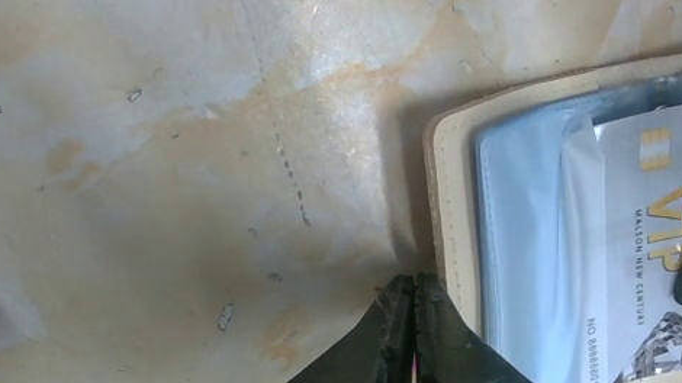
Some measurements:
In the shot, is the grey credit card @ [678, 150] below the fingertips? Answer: no
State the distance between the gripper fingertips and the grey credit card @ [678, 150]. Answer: 8.0cm
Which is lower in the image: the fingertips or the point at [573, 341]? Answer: the point at [573, 341]
